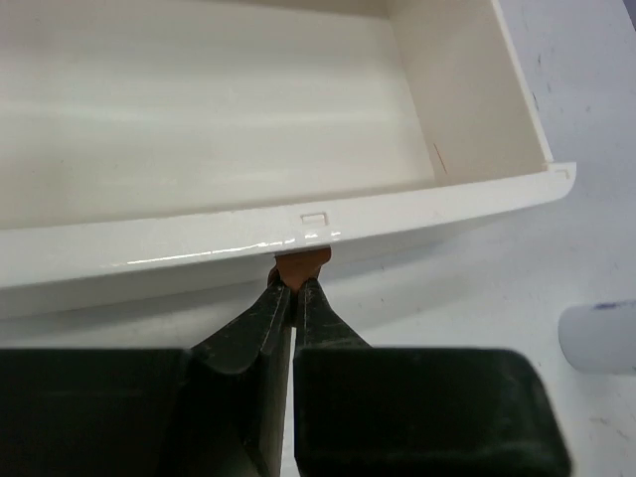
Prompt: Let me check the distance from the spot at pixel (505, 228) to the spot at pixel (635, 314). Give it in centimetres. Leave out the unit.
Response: 8.3

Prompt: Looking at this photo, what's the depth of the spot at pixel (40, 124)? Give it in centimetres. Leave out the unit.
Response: 16.7

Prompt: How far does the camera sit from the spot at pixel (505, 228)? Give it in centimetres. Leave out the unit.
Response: 25.6

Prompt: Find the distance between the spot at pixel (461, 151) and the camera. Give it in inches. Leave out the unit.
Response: 8.5

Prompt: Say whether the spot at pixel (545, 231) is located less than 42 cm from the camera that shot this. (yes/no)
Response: Yes.

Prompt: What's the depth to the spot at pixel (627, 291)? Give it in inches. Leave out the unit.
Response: 11.3

